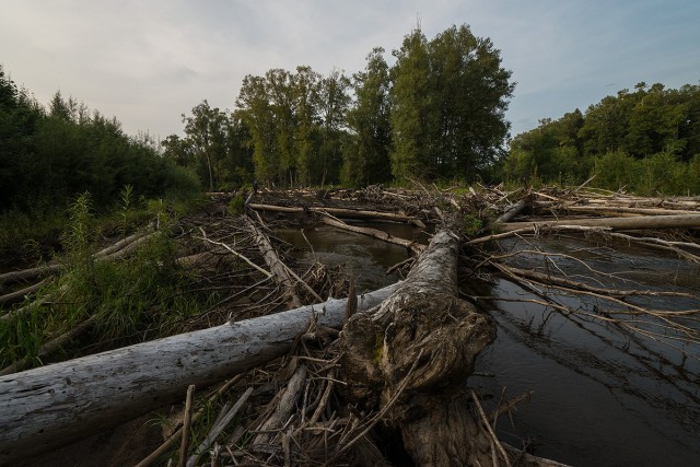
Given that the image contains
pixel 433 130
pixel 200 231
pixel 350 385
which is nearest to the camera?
pixel 350 385

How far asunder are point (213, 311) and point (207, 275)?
5.66 ft

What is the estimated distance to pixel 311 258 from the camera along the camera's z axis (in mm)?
6812

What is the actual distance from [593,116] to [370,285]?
197ft

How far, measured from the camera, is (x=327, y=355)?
7.72 ft

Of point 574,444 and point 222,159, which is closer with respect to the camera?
point 574,444

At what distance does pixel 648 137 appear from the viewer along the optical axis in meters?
40.5

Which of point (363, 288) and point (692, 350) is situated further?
point (363, 288)

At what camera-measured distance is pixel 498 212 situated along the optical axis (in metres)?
8.94

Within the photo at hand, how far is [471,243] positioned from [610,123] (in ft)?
177

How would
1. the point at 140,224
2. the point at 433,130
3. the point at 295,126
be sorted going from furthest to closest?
the point at 295,126 > the point at 433,130 > the point at 140,224

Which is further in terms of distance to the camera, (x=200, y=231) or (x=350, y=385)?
(x=200, y=231)

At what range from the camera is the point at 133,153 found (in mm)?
13516

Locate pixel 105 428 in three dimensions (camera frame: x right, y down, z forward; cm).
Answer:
(-130, 104, 166)

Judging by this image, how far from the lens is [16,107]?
955 centimetres

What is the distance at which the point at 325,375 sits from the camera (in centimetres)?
216

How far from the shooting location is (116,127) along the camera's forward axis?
1455cm

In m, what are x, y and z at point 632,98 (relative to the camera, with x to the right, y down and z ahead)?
(42.32, -20.14, 46.66)

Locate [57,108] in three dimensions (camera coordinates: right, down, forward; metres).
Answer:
(-12.43, -5.30, 13.24)

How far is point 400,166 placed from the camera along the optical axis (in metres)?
26.2

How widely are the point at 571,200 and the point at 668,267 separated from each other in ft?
12.2

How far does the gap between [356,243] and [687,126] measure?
55.1m

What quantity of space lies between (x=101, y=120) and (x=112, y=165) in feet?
14.3
